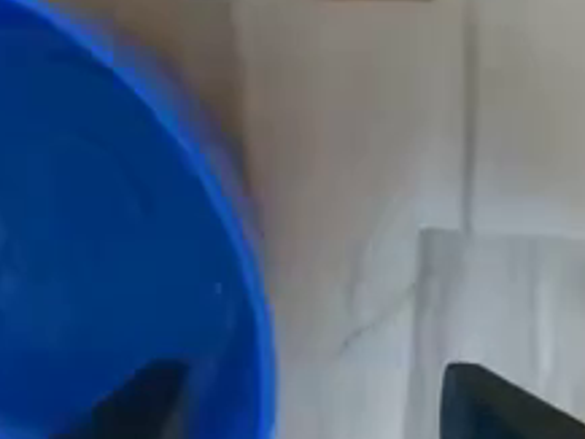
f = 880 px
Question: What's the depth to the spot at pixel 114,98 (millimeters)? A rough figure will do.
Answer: Looks like 163 millimetres.

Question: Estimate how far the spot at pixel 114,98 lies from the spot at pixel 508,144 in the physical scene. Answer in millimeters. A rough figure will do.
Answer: 72 millimetres or so.

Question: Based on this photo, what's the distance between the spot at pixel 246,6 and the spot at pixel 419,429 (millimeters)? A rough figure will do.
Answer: It comes to 86 millimetres.

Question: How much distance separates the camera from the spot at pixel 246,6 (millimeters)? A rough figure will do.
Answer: About 155 millimetres from the camera.

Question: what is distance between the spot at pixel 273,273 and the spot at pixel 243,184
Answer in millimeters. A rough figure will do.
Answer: Close to 18 millimetres.

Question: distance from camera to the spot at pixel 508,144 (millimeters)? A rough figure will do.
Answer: Looks like 153 millimetres.

